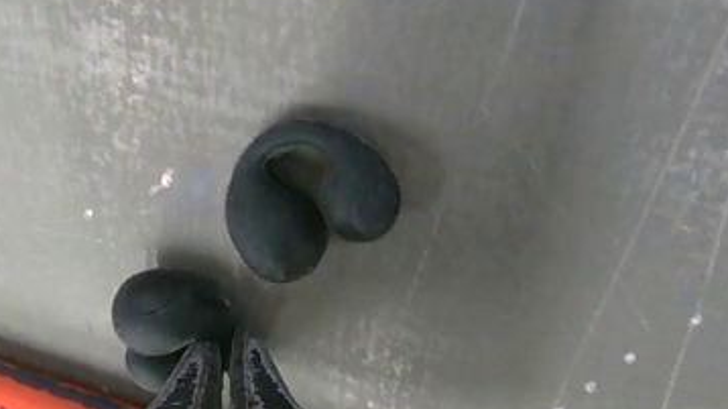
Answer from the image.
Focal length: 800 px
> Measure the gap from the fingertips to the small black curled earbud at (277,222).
3.8 cm.
